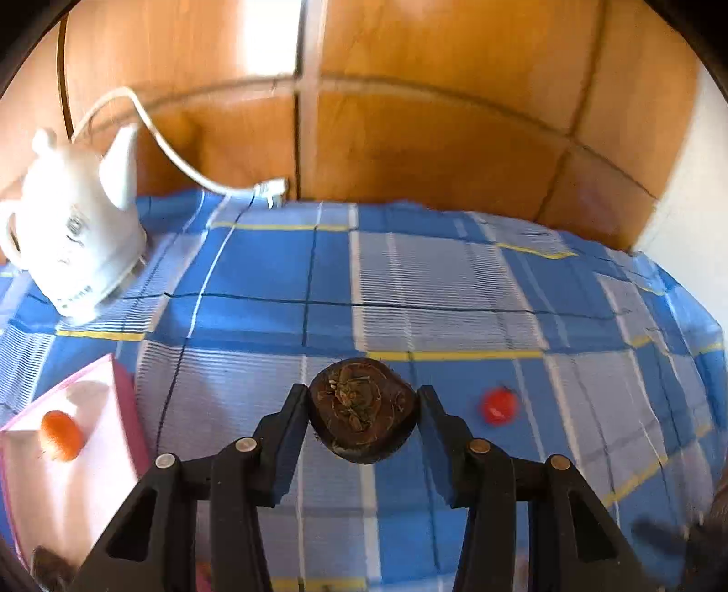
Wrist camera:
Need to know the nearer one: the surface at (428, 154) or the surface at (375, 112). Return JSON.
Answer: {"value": "surface at (375, 112)"}
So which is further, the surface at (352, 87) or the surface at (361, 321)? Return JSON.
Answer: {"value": "surface at (352, 87)"}
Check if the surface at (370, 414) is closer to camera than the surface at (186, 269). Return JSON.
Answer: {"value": true}
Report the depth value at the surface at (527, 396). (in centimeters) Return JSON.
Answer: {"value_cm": 18.8}
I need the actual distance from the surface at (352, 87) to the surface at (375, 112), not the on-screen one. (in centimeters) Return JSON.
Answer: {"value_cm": 4.3}
